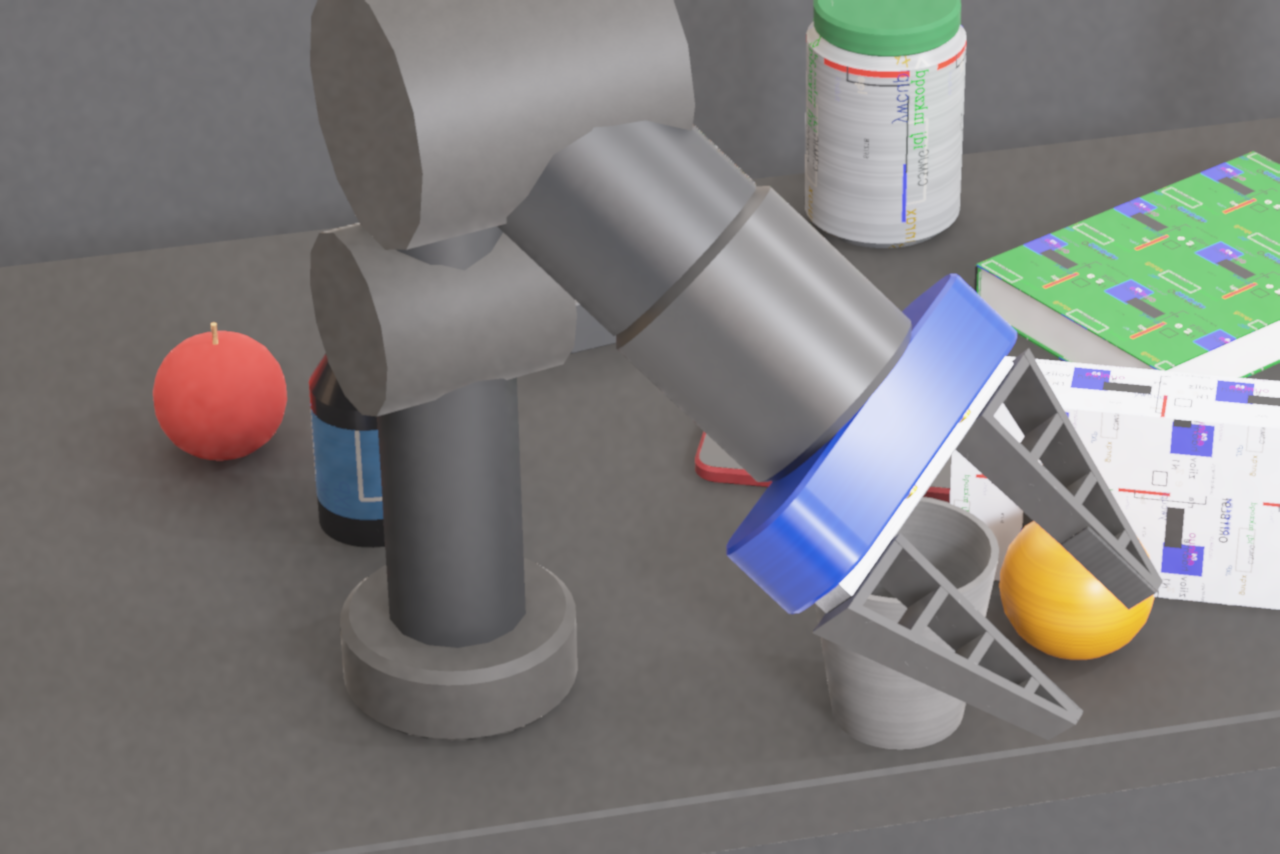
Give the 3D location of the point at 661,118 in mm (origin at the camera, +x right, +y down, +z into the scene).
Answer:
(6, -83, 963)

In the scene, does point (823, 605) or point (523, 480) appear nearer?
point (823, 605)

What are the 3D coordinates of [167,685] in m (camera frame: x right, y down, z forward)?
(-0.198, 0.108, 1.498)

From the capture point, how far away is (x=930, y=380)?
0.987m

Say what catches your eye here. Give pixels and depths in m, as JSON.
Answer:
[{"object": "jar", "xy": [884, 119], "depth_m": 1.761}]

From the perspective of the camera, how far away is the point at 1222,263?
173.7 cm

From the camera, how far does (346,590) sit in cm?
155.5

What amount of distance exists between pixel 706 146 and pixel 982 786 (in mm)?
548

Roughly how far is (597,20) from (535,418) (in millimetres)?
730

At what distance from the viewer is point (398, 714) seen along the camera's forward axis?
1458 millimetres

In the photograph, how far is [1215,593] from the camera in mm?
1535

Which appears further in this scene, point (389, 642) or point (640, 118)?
point (389, 642)

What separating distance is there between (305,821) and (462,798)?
63 millimetres

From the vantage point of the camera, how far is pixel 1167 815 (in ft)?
7.978

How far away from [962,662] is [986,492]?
1.870 ft

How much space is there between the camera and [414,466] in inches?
55.70

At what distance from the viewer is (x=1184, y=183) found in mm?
1807

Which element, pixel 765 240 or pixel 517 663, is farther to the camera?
pixel 517 663
